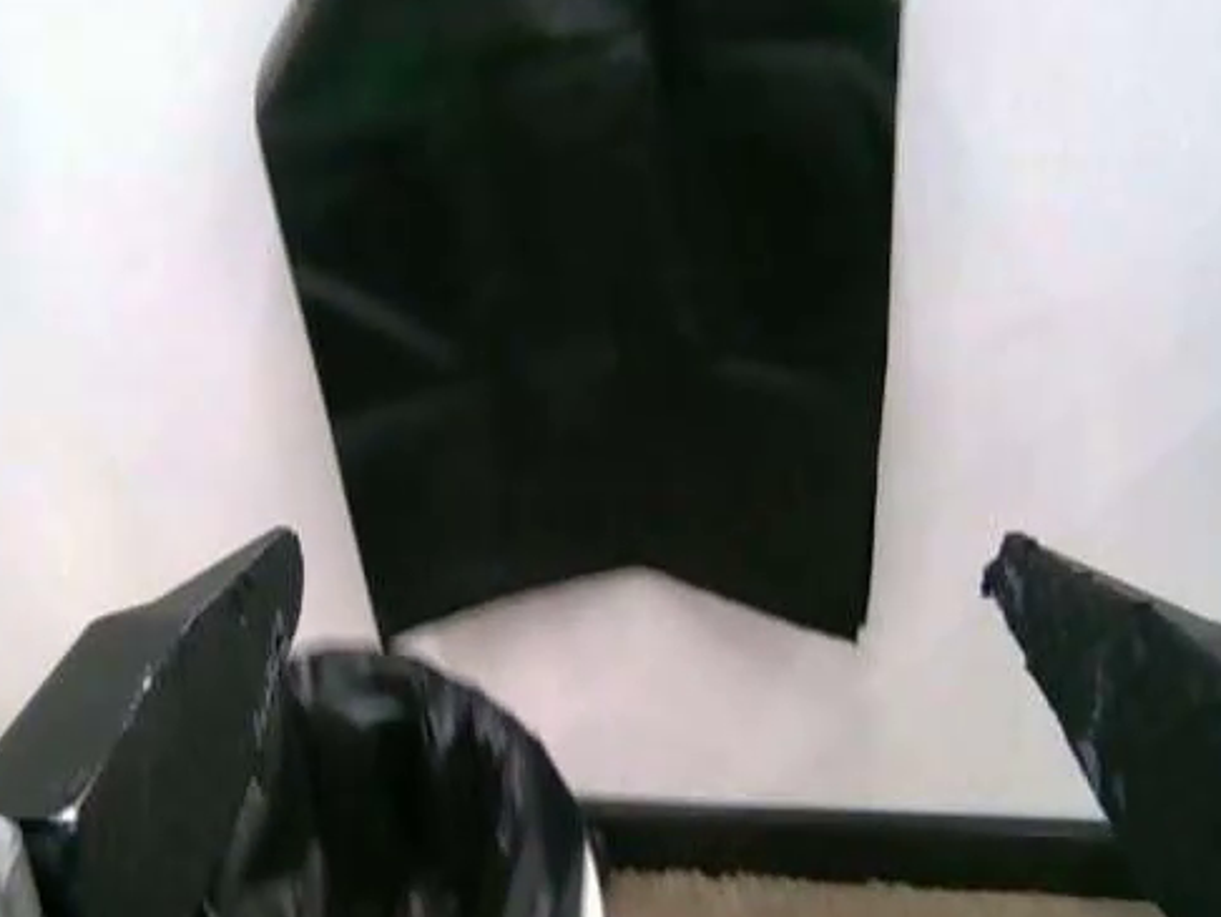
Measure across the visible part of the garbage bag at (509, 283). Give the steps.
Physical size: about 28.6 cm
Edges: (297, 283), (888, 283)
Size in the image = 888 - 297 = 591 px
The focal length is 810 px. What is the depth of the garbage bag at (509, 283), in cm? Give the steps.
Distance from the camera = focal length * physical size / size in the image = 810 * 28.6 / 591 = 39.2 cm
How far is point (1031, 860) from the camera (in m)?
0.55
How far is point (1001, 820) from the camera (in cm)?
54.7
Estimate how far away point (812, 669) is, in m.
0.52
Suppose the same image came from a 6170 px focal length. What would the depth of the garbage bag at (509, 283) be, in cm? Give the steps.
Distance from the camera = focal length * physical size / size in the image = 6170 * 28.6 / 591 = 298.6 cm
